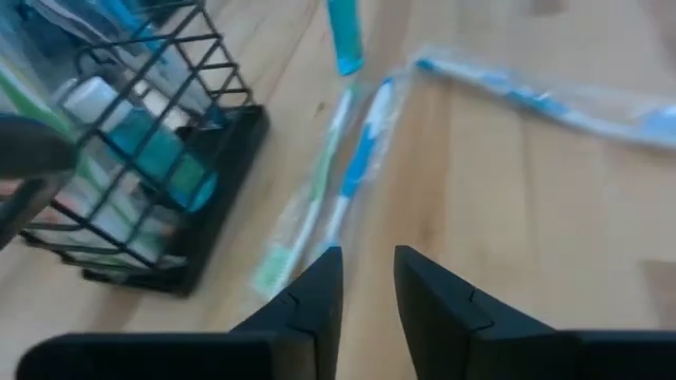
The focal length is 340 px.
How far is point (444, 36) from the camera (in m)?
0.300
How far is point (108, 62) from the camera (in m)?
0.207
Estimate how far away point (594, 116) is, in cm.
21.0
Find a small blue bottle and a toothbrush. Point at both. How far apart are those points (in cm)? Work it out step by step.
Small blue bottle: pixel (349, 45), depth ~ 28.2 cm
Toothbrush: pixel (653, 133), depth ~ 19.3 cm
Difference across the image ~ 19.2 cm
Depth difference = 28.2 - 19.3 = 8.9 cm
Distance = sqrt(difference across the image**2 + depth difference**2) = sqrt(19.2**2 + 8.9**2) = 21.2 cm
